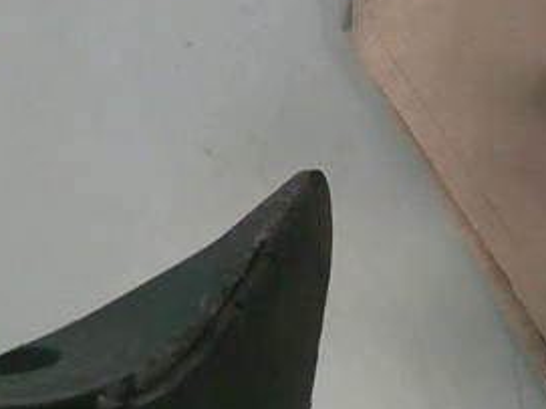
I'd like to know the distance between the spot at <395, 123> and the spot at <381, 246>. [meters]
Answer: 0.046 m
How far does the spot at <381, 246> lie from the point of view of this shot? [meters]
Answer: 0.323 m
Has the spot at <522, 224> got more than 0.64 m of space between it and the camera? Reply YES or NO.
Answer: NO
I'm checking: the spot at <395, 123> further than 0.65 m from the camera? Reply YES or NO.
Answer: NO
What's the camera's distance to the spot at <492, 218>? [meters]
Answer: 0.329 m
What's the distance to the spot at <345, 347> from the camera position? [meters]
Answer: 0.326 m
